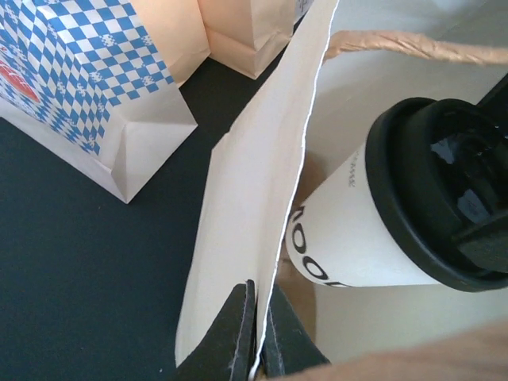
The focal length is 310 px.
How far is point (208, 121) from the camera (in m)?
0.47
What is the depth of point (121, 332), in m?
0.35
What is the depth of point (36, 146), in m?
0.46
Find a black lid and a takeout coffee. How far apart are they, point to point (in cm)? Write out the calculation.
Black lid: pixel (436, 155), depth ≈ 11.8 cm
Takeout coffee: pixel (411, 212), depth ≈ 11.5 cm
Gap in the image plane ≈ 2.4 cm
Depth gap = 11.8 − 11.5 = 0.3 cm
Straight-line distance = √(gap in the image plane² + depth gap²) = √(2.4² + 0.3²) = 2.4 cm
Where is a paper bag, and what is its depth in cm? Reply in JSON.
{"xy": [89, 87], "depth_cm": 31.9}
